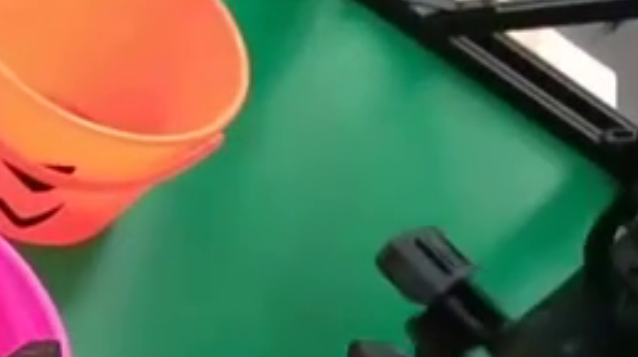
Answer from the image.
Operator: in the picture how much farther away pixel (261,26) is than pixel (202,278)
In millimeters, please. Just the number.
Robot: 180
Operator: in the picture how much farther away pixel (616,184) is than pixel (244,179)
In millimeters, please. Just the number.
Robot: 265
Operator: in the picture how much farther away pixel (202,283) is than pixel (11,107)
In millimeters, please. Just the number.
Robot: 141
Operator: Let me know the depth of pixel (403,179). In millimeters, please. Just the number.
Robot: 625
